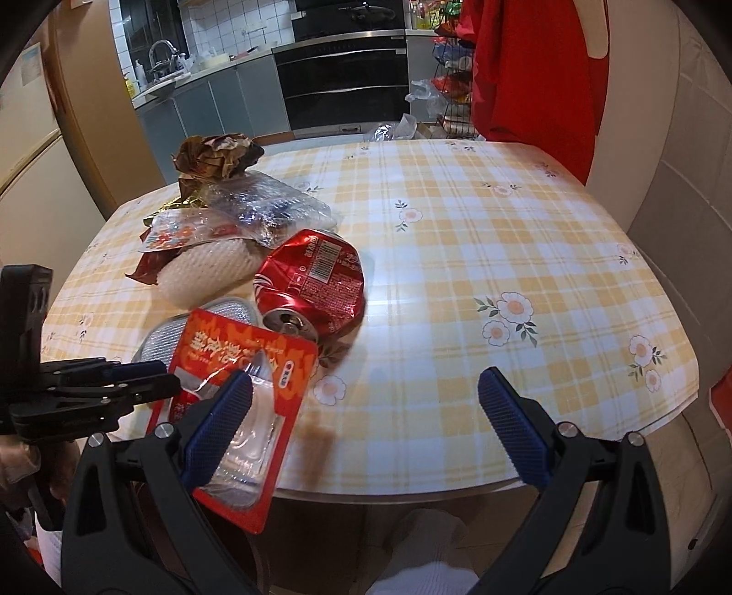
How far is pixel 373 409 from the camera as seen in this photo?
207mm

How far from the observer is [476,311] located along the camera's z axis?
0.25 metres

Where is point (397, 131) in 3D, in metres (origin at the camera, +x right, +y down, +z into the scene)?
(0.154, -0.802, 1.230)

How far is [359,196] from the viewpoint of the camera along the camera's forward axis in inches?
15.43

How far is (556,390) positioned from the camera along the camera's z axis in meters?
0.19

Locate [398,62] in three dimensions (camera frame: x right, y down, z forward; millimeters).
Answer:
(207, -1498, 1368)

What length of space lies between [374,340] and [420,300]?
0.199 ft

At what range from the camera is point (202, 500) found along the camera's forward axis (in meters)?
0.12

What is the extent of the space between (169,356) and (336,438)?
18.4 centimetres

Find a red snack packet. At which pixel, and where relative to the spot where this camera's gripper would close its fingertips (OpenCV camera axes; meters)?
[244,362], offset (-0.087, 0.012, 0.052)

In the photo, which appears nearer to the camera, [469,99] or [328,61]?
[469,99]

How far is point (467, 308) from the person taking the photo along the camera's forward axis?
256 millimetres

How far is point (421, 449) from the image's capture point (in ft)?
0.60

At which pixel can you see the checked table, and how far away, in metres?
(503, 275), 0.277 metres

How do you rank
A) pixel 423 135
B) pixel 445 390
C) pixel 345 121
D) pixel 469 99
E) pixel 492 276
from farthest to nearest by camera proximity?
pixel 345 121
pixel 423 135
pixel 469 99
pixel 492 276
pixel 445 390

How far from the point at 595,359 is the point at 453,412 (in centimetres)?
15.7

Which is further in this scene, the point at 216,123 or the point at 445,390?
the point at 216,123

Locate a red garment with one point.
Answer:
(526,69)

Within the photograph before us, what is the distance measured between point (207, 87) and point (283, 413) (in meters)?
1.95

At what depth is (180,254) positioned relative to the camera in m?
0.27

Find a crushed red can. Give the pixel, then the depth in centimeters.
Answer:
(316, 279), 25.6 centimeters
